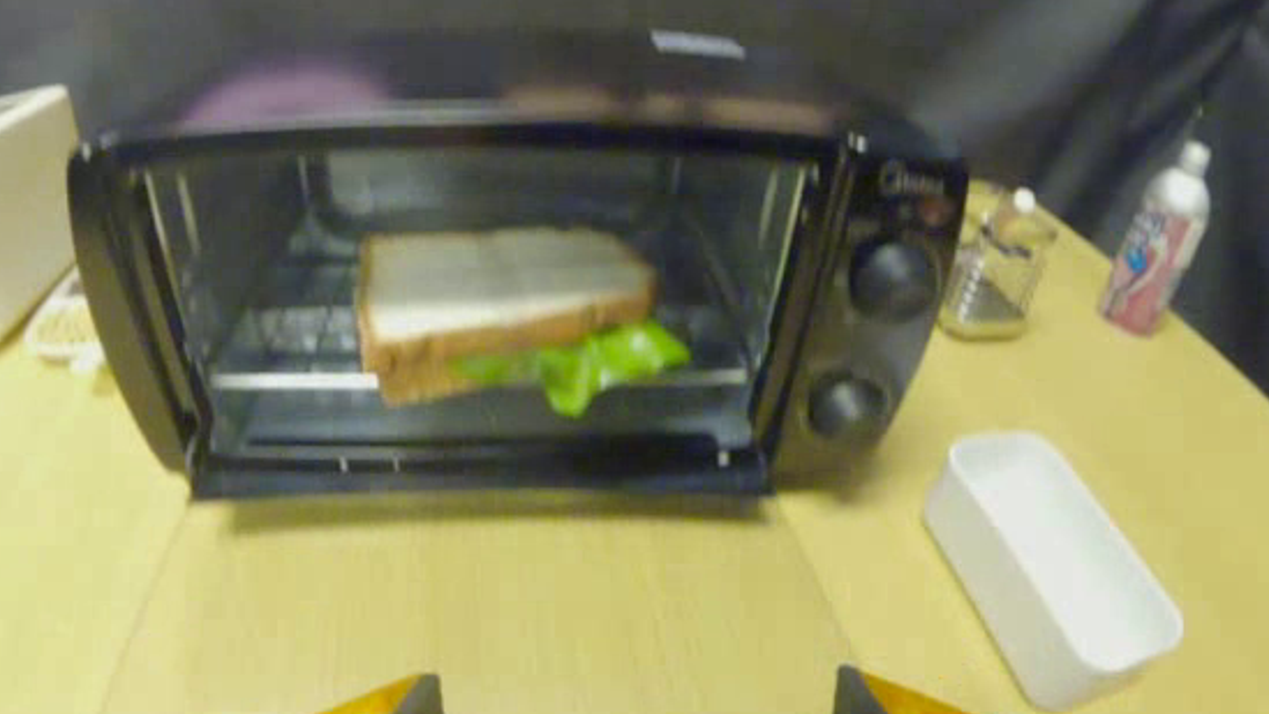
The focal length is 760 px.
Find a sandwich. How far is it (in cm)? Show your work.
Pixel: (509, 306)
Endpoints: (357, 322), (657, 322)
Span in pixels = 657 - 357 = 300 px
True span ≈ 11.6 cm
Distance from the camera = focal length × true span / span in pixels = 760 × 11.6 / 300 = 29.4 cm
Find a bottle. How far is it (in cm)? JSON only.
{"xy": [1168, 229], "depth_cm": 50.7}
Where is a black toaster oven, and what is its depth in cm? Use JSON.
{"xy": [655, 149], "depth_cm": 24.1}
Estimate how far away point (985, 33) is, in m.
0.699
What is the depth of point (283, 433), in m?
0.304
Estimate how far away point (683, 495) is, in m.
0.320
